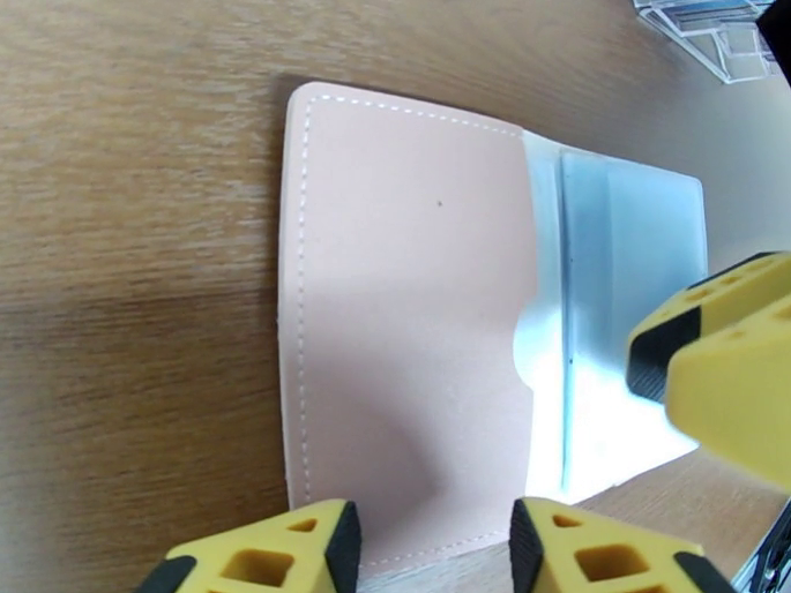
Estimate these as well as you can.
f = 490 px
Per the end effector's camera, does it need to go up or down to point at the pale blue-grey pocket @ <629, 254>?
up

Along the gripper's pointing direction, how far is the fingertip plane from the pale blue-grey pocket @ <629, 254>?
approximately 2.6 in

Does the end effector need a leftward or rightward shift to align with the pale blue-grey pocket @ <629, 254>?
right

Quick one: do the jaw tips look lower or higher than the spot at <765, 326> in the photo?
lower

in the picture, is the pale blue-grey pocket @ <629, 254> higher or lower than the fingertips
higher

